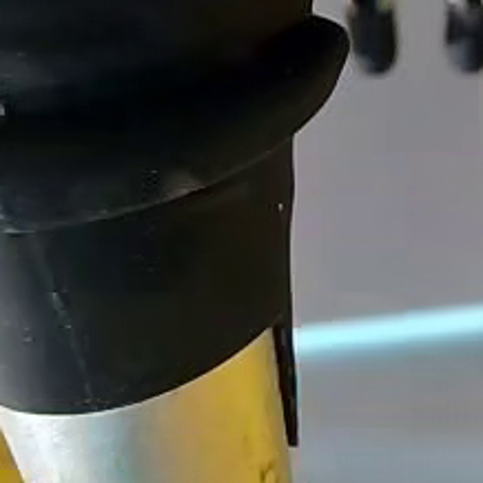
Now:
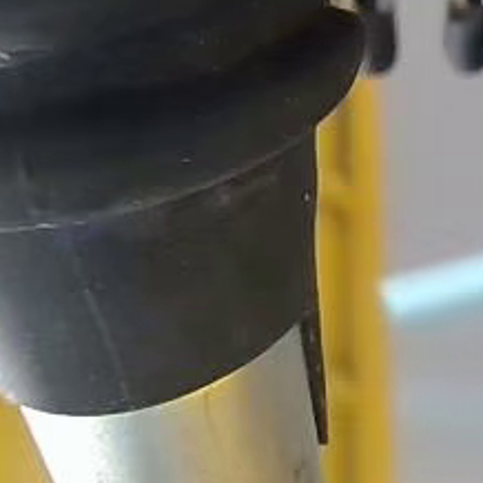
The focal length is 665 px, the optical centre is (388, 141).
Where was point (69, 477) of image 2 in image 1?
on the gripper
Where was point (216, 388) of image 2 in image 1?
on the gripper
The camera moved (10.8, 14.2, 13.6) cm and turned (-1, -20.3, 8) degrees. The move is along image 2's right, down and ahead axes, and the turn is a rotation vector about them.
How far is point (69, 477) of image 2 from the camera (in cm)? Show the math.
Match in image 1: it moves with the camera, so can't triangulate
Depth by eye ≈ 9.6 cm
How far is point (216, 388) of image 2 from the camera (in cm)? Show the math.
Match in image 1: it moves with the camera, so can't triangulate
Depth by eye ≈ 9.0 cm
